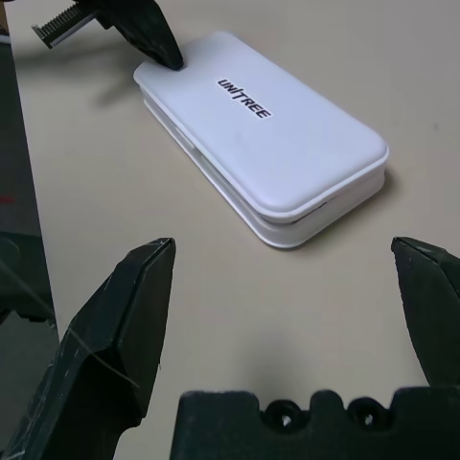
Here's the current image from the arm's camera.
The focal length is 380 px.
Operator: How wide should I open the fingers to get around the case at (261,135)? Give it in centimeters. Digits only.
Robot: 8.8
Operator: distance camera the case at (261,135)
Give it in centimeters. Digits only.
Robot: 22.2
